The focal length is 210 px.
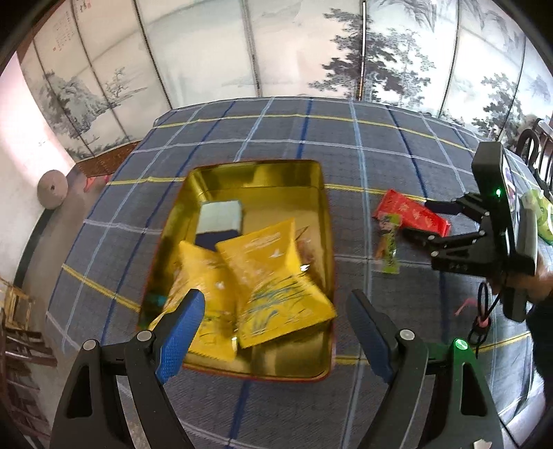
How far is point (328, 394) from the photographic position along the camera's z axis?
0.497 ft

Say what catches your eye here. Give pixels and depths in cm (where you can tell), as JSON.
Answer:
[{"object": "gold-lined toffee tin", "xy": [256, 166], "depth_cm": 25.8}, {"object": "red packet", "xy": [411, 214], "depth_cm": 23.1}, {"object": "green tissue pack", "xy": [541, 214]}]

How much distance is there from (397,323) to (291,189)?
8.36 inches

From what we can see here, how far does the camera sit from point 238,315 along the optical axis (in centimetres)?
15.3

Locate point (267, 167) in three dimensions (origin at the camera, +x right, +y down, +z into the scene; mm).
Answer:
(-10, -85, 258)

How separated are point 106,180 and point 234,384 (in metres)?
2.140

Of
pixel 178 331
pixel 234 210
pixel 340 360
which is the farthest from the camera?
pixel 234 210

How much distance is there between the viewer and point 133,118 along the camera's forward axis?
0.975m

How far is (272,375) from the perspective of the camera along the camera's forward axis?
0.168 meters

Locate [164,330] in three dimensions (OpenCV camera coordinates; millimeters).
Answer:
(-45, 39, 71)

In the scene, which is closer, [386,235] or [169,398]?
[169,398]

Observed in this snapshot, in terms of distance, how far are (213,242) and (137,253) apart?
0.130 metres

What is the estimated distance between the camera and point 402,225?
0.230 metres

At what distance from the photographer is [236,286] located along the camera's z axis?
0.164 meters

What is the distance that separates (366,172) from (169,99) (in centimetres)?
112.0

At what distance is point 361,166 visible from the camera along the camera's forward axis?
0.304 m

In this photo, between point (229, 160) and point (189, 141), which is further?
point (189, 141)

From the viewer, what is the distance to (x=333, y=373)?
16.2 cm
